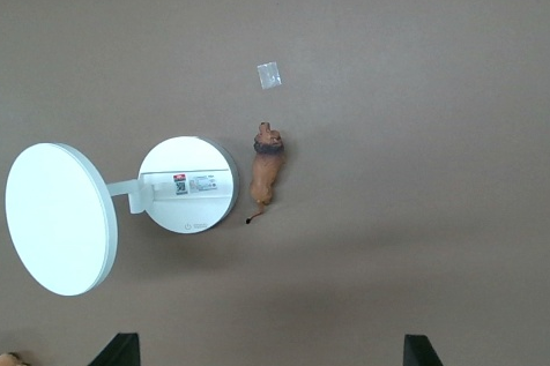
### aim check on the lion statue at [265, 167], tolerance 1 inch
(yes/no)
no

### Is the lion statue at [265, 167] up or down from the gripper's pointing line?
up

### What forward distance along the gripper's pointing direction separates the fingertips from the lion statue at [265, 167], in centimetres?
34.5

